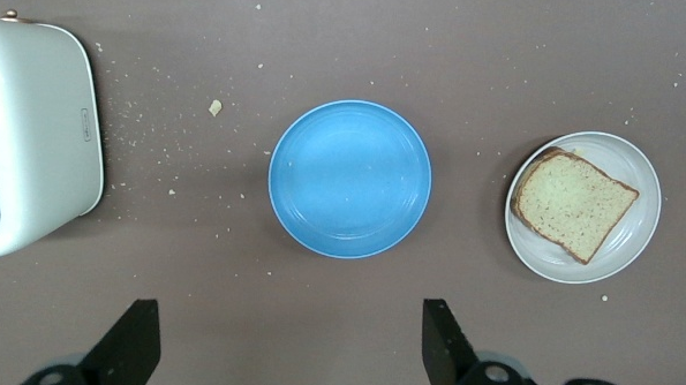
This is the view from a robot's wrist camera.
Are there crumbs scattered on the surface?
Yes, there are crumbs scattered on the surface.
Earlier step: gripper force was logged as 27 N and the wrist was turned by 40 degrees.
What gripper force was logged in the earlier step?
27 N
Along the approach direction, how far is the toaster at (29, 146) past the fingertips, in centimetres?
24.3
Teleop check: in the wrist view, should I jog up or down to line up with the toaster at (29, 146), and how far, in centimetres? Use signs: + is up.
+3.5
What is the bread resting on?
The bread is resting on the white plate.
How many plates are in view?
Two plates
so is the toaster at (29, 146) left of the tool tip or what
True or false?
true
